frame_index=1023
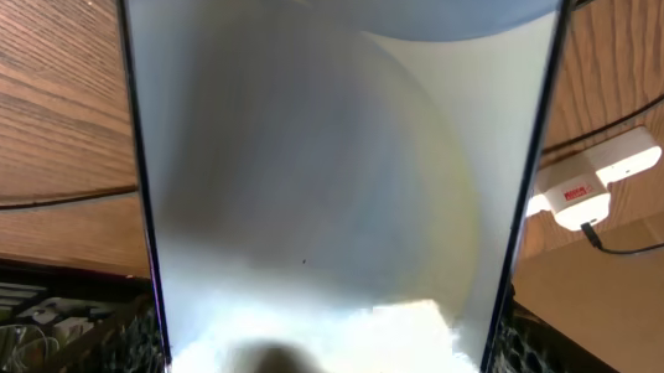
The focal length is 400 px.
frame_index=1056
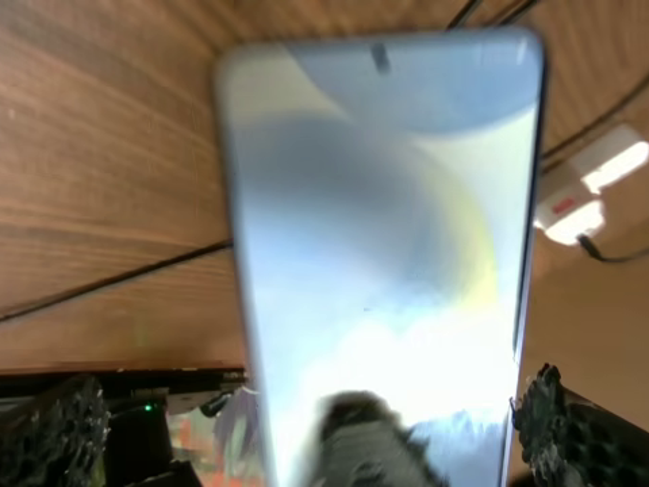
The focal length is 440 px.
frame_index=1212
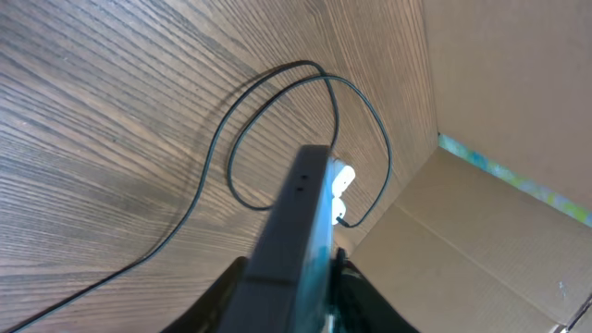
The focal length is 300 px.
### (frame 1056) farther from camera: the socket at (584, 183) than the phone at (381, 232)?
yes

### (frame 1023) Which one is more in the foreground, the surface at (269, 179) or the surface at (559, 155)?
surface at (269, 179)

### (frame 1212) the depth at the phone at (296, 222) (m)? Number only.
0.088

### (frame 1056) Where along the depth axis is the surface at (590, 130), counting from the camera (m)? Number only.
0.360

